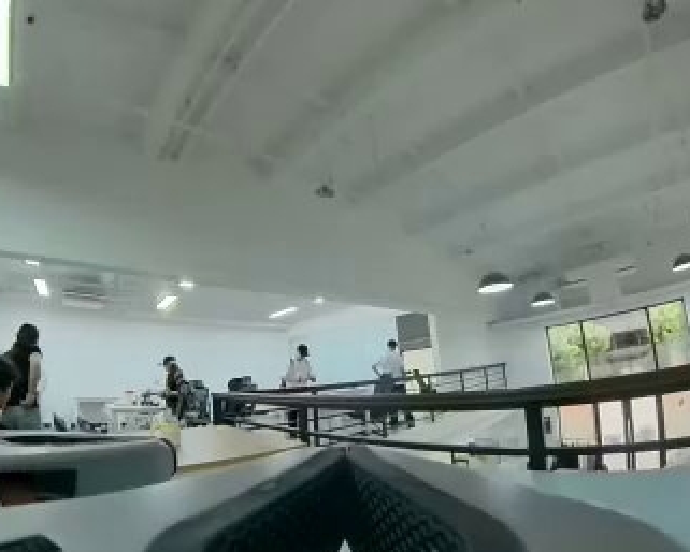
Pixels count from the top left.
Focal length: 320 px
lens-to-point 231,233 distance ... 3.69 m
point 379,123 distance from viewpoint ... 3.51 m
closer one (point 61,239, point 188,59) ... point 188,59
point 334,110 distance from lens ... 3.14 m
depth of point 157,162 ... 3.25 m
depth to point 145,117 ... 2.87 m
